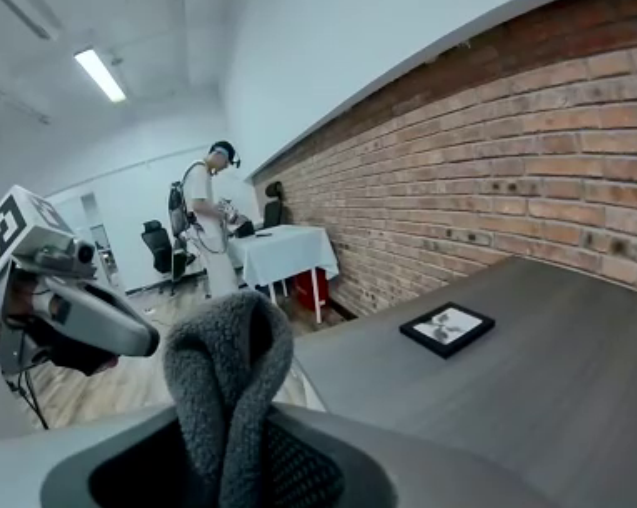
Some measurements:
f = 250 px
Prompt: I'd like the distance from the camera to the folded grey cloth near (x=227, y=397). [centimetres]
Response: approx. 7.8 cm

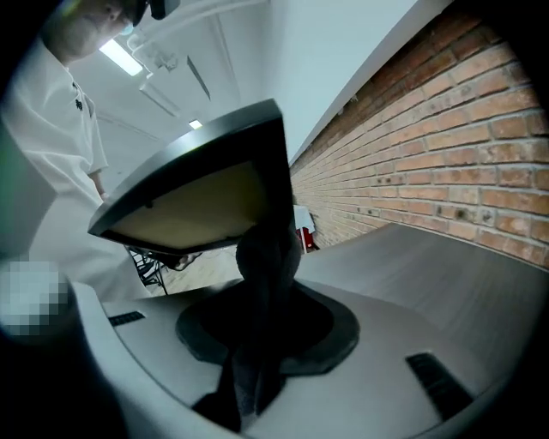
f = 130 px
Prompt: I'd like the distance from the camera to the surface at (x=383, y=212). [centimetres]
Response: approx. 59.6 cm

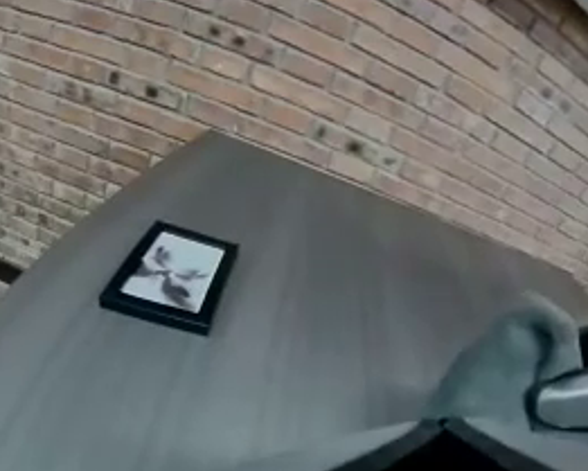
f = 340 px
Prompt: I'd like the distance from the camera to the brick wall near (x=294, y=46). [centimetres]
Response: approx. 77.9 cm

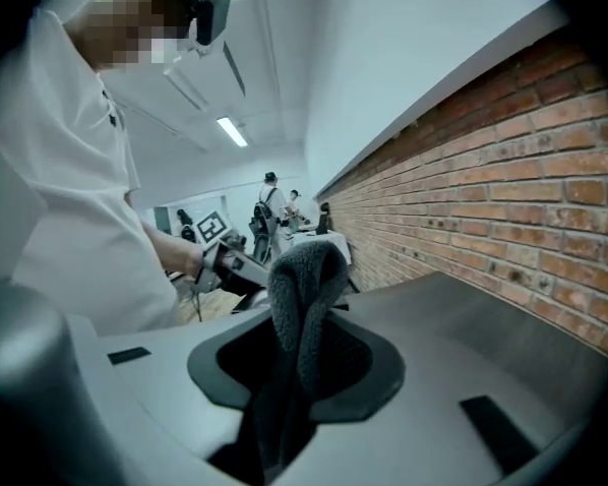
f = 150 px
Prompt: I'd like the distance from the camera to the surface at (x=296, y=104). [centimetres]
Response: approx. 228.4 cm

